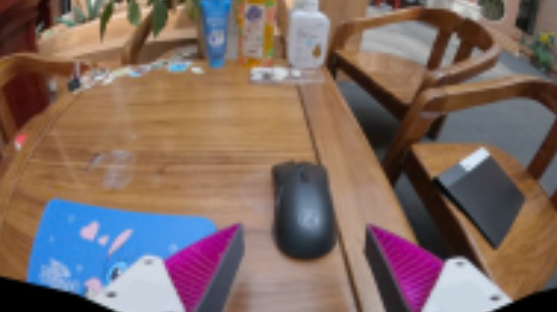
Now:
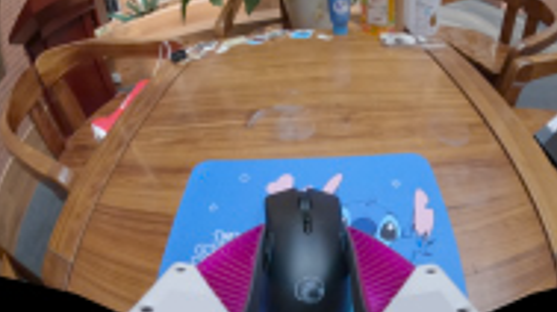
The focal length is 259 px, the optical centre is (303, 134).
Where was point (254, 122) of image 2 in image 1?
[94, 166]
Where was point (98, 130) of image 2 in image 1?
[18, 147]
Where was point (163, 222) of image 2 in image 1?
[28, 243]
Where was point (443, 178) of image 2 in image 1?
hidden
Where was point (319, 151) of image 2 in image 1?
[125, 203]
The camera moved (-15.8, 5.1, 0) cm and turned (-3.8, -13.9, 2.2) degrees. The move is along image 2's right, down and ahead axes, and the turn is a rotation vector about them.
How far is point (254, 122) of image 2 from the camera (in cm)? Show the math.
Match in image 1: (94, 166)
Lens distortion: too large to triangulate
Depth ≈ 33.7 cm
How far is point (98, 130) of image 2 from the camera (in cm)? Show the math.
Match in image 1: (18, 147)
Lens distortion: too large to triangulate
Depth ≈ 55.2 cm
